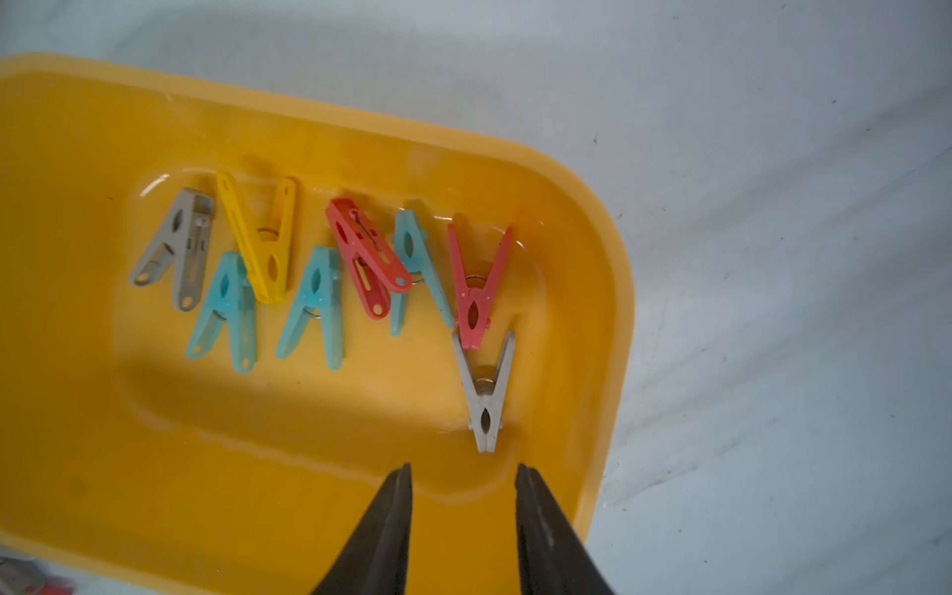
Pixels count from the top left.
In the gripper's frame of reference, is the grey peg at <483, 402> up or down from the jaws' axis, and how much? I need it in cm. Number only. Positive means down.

2.6

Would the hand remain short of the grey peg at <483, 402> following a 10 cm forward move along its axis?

no

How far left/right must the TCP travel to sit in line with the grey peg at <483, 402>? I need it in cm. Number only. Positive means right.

0.7

